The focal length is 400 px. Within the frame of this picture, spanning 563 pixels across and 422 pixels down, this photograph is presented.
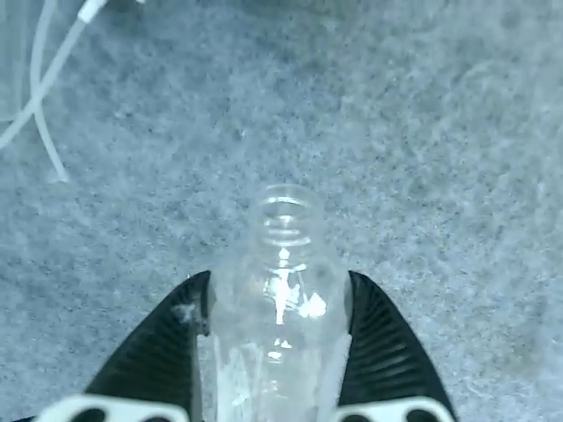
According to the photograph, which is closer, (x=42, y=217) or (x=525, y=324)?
(x=42, y=217)

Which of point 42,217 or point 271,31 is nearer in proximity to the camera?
point 271,31

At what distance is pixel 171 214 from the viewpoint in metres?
0.174

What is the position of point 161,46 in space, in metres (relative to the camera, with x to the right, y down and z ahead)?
(-0.049, -0.062, 0.149)

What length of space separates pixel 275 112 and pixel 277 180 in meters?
0.028

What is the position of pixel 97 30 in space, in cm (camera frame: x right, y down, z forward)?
(-7.2, -6.7, 14.7)

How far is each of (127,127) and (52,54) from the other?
0.122 feet

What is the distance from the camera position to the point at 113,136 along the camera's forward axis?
161mm

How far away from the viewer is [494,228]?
17.6 centimetres

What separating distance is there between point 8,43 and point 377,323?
0.542ft

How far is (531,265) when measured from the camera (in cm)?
18.3

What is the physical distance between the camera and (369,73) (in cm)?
15.3

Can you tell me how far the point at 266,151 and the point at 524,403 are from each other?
0.193 m

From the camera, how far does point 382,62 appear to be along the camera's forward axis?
0.496 ft

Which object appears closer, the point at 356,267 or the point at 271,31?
the point at 271,31

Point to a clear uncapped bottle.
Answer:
(281, 229)

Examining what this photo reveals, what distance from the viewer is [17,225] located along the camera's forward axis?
175 millimetres

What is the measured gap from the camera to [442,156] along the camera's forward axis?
164 millimetres
